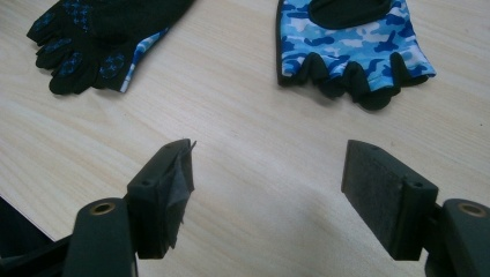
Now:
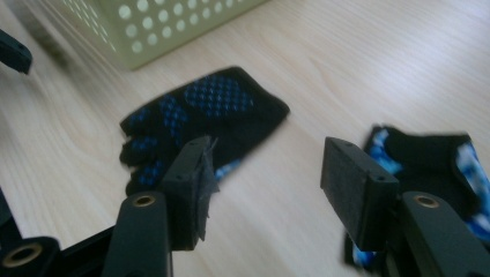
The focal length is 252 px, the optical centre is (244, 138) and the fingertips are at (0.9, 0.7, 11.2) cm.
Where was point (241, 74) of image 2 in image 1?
out of view
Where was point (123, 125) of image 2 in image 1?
[29, 34]
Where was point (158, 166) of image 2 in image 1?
[76, 56]
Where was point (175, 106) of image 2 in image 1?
[81, 5]
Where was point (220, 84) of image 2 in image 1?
out of view
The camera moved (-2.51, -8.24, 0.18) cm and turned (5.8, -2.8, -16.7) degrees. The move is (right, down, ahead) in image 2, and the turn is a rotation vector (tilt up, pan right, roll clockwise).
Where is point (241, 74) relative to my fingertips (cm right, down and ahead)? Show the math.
Match in image 1: out of view, so can't triangulate
Depth by eye ≈ 21.5 cm
Right of the camera = (x − centre x) × depth / focal length = (241 − 244) × 21.5 / 252 = -0.3 cm
Down from the camera = (y − centre y) × depth / focal length = (74 − 138) × 21.5 / 252 = -5.5 cm
Offset = (right, down, depth) − fingertips = (-0.3, -5.5, 21.5) − (0.9, 0.7, 11.2) = (-1.2, -6.2, 10.3) cm
Between the fingers? no
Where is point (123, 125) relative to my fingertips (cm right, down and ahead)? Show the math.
Match in image 1: (29, 34)
Lens distortion: small
Without the rotation = (29, 34) rotated by (-5.8, 2.8, 16.7) degrees = (90, 15)
Shift in y = 15 − 125 = -110 px
Pixels from centre = 15 − 138 = -123 px
Depth = (focal length × move down − pixels from centre × move ahead) / shift = (252 × (-8.24) − (-123) × 0.18) / (-110) = (-2076.48 − (-22.14)) / (-110) = -2054.34 / (-110) = 18.7 cm
Right of the camera = (x − centre x) × depth / focal length = (123 − 244) × 18.7 / 252 = -9.0 cm
Down from the camera = (y − centre y) × depth / focal length = (125 − 138) × 18.7 / 252 = -1.0 cm
Offset = (right, down, depth) − fingertips = (-9.0, -1.0, 18.7) − (0.9, 0.7, 11.2) = (-9.9, -1.7, 7.5) cm
Between the fingers? no
